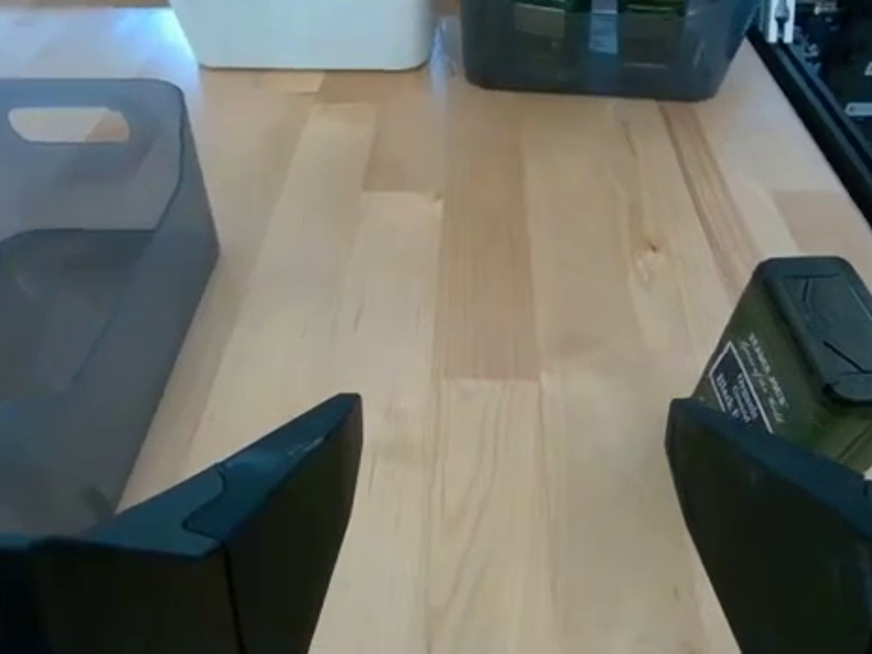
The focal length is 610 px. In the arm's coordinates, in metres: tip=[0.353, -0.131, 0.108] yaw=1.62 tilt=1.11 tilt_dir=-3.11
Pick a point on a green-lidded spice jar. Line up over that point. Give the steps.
Green-lidded spice jar: at (812, 373)
Spot straight below the gripper: (475, 638)
Offset right in the image ≈ 0.094 m
Offset up in the image ≈ 0.045 m
Image right, in the arm's axes = (cos(yaw), sin(yaw)) = (cos(1.62), sin(1.62)) = (-0.049, 0.999)
Image up, in the arm's axes = (-sin(yaw), cos(yaw)) = (-0.999, -0.049)
Move = offset right × image right + offset up × image up = 0.094 × (-0.049, 0.999) + 0.045 × (-0.999, -0.049) = (-0.050, 0.092) m
Goal = tip + move = (0.353, -0.131) + (-0.050, 0.092) = (0.303, -0.039) m
Length of the move = √((-0.050)² + 0.092²) = 0.105 m
Lined up already (within 0.02 m)? 0.105 ≥ 0.02, so no
